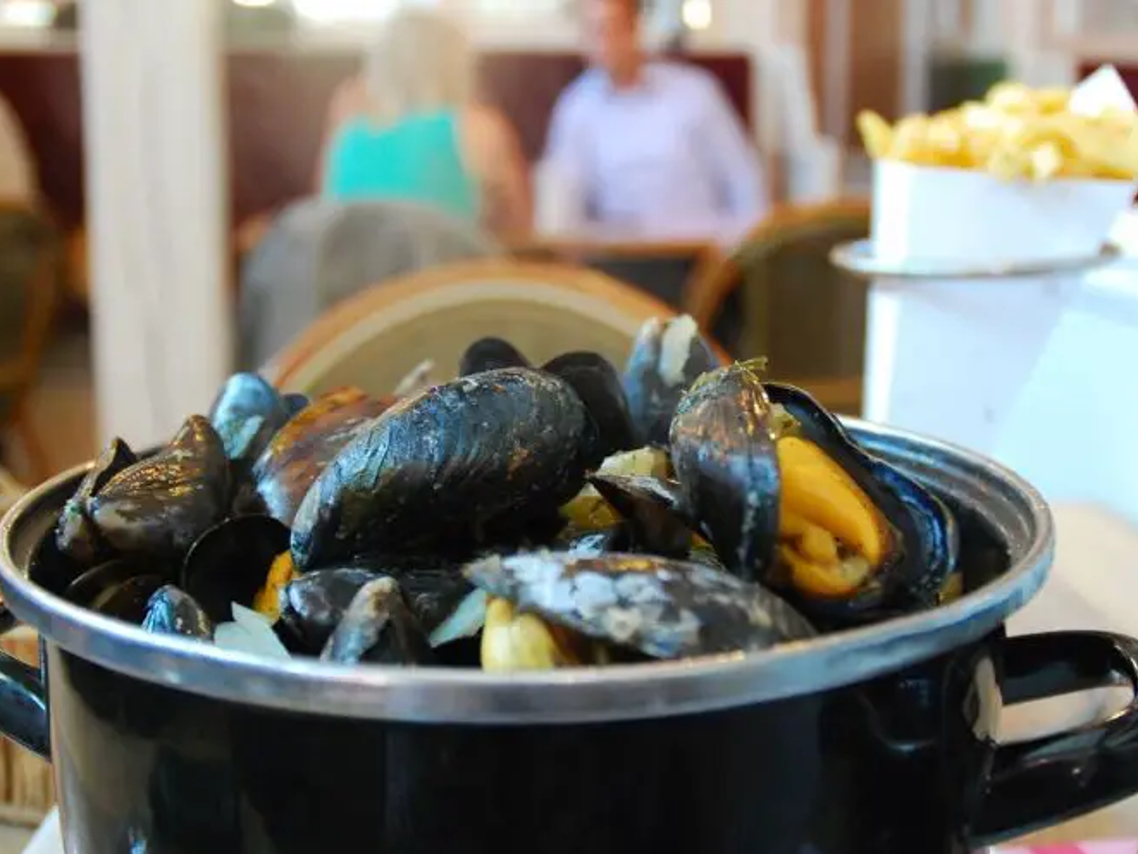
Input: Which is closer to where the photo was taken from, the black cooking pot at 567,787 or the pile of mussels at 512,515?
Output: The black cooking pot.
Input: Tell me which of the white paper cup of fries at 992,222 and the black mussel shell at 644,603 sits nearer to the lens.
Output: The black mussel shell.
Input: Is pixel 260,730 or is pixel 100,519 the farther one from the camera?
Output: Pixel 100,519.
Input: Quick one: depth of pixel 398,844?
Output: 35.3cm.
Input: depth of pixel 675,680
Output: 34.1cm.
